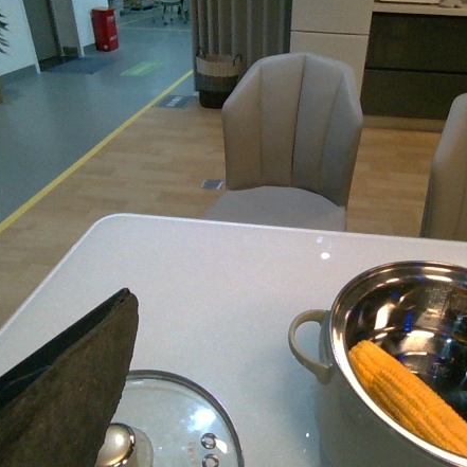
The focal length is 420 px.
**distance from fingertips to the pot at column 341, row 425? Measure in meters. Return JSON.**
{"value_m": 0.312}

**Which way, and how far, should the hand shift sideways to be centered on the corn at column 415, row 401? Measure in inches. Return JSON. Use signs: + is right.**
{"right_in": 4.3}

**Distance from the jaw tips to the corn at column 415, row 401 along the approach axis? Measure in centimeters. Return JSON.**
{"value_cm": 14.4}

